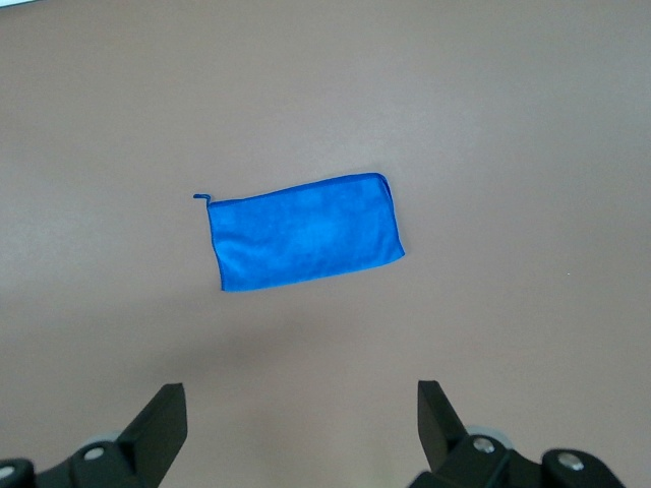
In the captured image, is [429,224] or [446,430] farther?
[429,224]

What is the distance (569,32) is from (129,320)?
2.727 feet

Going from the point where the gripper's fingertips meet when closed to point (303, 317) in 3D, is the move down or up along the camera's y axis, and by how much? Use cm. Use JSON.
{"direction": "down", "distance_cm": 5.7}

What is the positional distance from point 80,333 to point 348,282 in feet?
1.45

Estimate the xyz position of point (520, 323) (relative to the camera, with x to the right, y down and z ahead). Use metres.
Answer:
(0.319, 0.130, 0.650)

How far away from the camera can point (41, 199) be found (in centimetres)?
61.2

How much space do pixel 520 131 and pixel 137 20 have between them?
61.5 centimetres

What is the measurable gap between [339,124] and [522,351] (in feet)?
1.57

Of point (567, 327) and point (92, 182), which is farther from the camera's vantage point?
point (567, 327)

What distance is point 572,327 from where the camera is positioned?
653 mm

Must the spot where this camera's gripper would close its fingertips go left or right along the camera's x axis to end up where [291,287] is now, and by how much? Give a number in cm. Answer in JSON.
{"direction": "left", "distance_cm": 4.8}

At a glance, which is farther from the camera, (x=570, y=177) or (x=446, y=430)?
(x=570, y=177)

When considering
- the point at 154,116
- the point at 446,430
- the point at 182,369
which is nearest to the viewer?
the point at 446,430

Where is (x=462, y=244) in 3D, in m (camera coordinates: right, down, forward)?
(0.217, -0.002, 0.635)

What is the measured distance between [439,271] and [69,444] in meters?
0.68

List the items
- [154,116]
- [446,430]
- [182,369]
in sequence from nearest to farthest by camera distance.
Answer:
[446,430]
[154,116]
[182,369]

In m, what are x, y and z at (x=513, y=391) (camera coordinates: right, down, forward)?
(0.313, 0.248, 0.661)

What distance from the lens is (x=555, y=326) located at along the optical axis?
2.139 ft

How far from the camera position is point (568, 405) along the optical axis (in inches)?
26.22

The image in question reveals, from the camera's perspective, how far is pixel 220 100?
60.5 cm

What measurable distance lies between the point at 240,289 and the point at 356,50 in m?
0.41

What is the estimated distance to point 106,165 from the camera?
61.0cm

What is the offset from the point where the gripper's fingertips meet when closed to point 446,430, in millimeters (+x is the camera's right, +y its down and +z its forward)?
(45, -6, -49)

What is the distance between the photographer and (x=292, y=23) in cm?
59.6

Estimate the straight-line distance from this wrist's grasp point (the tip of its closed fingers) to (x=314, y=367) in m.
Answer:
0.51

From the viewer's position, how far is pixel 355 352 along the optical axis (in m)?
0.65

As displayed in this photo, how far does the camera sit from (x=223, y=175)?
61.6 centimetres
